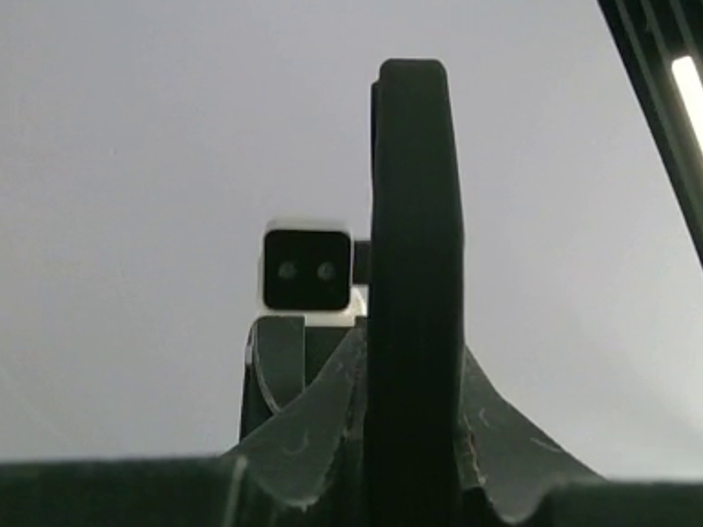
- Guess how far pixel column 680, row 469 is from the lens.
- approx. 919 mm
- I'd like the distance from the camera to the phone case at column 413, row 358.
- approx. 86 mm
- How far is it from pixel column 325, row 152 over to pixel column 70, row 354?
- approx. 356 mm
